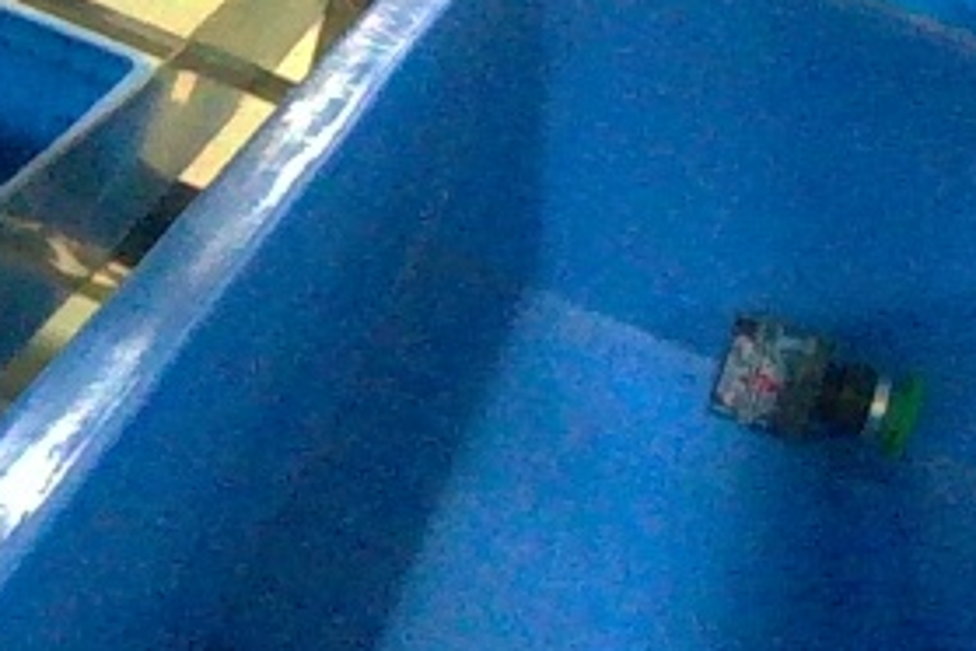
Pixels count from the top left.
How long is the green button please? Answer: Approx. 0.080 m.
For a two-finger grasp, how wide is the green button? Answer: Approx. 0.040 m.
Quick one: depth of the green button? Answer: Approx. 0.569 m.
